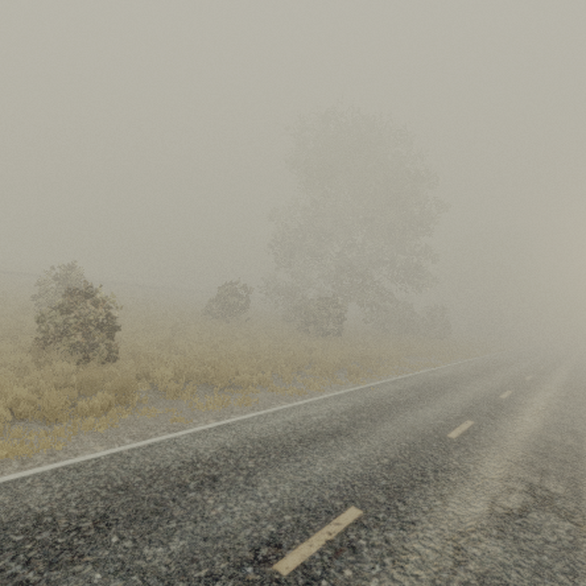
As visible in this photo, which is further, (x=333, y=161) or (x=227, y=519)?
(x=333, y=161)

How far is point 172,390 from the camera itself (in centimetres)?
1053

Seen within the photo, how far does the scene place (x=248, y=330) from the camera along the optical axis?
2429 centimetres

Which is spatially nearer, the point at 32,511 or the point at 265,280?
the point at 32,511

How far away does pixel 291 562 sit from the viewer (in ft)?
15.4

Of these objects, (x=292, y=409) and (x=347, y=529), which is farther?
(x=292, y=409)

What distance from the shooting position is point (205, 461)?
6876mm

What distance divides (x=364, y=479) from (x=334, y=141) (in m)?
32.5

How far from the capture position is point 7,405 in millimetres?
7744

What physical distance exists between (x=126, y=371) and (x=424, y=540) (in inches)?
370

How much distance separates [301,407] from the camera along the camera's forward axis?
11259 mm

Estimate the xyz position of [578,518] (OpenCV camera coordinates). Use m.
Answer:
(4.58, 3.66, 7.52)

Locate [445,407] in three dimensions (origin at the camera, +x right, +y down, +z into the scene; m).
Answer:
(4.59, 3.52, 13.68)

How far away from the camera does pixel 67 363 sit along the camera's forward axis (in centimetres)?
1047

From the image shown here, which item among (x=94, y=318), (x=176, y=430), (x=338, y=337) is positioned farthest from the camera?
(x=338, y=337)

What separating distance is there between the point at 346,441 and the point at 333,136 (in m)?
31.0

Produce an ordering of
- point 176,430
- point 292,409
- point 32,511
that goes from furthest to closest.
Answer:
1. point 292,409
2. point 176,430
3. point 32,511

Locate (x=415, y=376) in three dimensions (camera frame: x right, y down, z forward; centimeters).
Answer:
(512, 362, 1898)

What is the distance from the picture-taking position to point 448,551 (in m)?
5.62

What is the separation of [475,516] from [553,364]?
102ft

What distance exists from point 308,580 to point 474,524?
316cm
